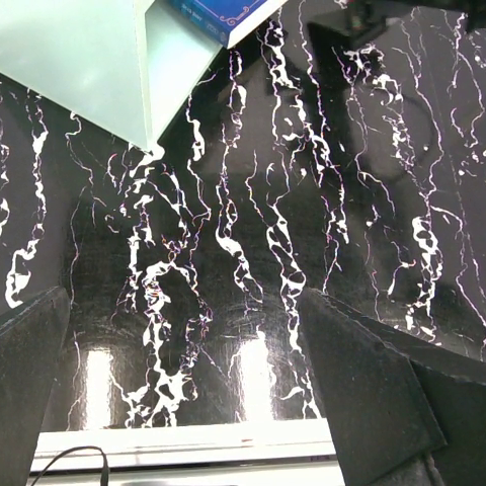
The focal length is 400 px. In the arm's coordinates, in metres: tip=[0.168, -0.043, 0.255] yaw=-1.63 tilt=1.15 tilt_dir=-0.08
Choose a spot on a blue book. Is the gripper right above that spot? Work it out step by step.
Blue book: pixel (228, 20)
Going straight down, the gripper lands at: (178, 338)
Error right in the picture ≈ 0.045 m
Error up in the picture ≈ 0.331 m
Picture right, in the arm's axes = (cos(yaw), sin(yaw)) = (cos(-1.63), sin(-1.63)) = (-0.059, -0.998)
Picture up, in the arm's axes = (-sin(yaw), cos(yaw)) = (0.998, -0.059)
Move = error right × picture right + error up × picture up = 0.045 × (-0.059, -0.998) + 0.331 × (0.998, -0.059) = (0.328, -0.064) m
New position = tip + move = (0.168, -0.043) + (0.328, -0.064) = (0.496, -0.107) m
Length of the move = √(0.328² + (-0.064)²) = 0.334 m
Lined up (within 0.02 m)? 0.334 ≥ 0.02, so no
